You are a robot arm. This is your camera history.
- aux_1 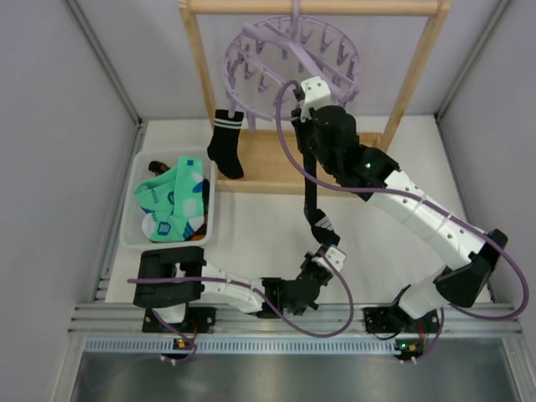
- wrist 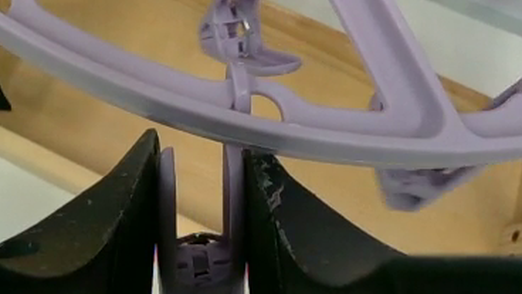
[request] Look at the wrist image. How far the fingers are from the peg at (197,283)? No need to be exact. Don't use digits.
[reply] four centimetres
